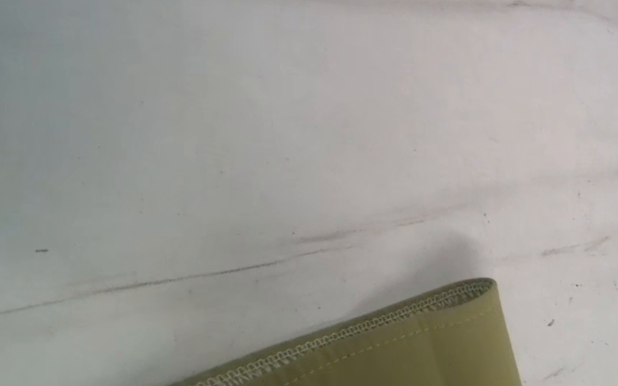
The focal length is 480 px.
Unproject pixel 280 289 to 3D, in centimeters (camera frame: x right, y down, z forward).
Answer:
(-0.8, 3.3, 18.3)

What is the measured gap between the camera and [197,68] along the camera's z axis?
0.184 metres

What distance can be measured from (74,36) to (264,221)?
0.272 ft

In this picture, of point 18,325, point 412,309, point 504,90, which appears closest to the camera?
point 18,325

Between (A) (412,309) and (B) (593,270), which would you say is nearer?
(A) (412,309)

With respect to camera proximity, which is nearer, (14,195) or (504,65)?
(14,195)

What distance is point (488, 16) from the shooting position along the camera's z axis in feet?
0.719

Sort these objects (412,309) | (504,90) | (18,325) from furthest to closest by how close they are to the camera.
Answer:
(504,90) > (412,309) > (18,325)

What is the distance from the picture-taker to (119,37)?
7.07 inches

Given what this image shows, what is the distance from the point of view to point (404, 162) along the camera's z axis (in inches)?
7.87

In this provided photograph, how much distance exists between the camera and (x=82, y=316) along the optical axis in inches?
6.62

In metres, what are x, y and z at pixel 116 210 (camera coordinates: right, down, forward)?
(-0.060, 0.005, 0.174)

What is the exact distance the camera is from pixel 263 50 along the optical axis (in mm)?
191

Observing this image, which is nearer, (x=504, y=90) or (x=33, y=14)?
(x=33, y=14)

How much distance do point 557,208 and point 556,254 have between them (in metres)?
0.021

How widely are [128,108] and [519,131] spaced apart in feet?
0.537

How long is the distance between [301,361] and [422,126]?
101mm

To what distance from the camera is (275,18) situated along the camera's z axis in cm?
19.3

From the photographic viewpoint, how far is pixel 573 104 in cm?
22.7

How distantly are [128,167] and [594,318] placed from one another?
21.2 cm

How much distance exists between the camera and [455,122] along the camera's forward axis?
20.8 cm

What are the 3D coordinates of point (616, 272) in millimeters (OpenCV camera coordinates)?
(157, 39, 222)
